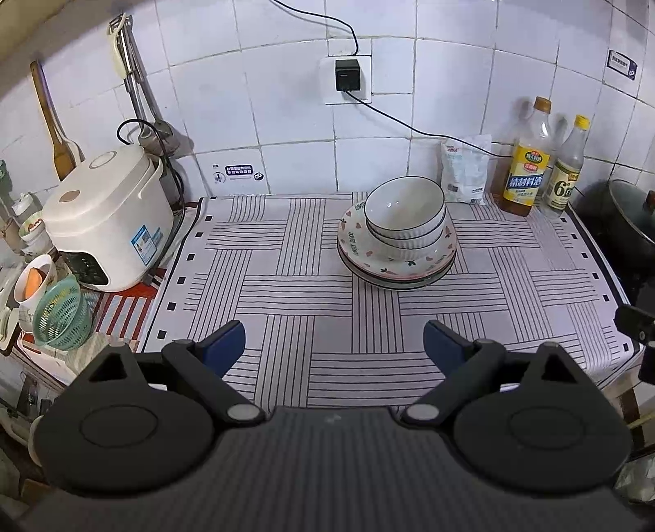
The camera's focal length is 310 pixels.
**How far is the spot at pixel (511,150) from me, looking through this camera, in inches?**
22.0 inches.

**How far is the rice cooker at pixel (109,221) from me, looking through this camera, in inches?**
15.7 inches.

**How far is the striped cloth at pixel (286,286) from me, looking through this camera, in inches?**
19.6 inches.

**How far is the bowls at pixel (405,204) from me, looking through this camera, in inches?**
18.4 inches.

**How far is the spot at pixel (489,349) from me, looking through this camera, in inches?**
3.5 inches.

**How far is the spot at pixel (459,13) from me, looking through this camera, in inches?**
14.3 inches.

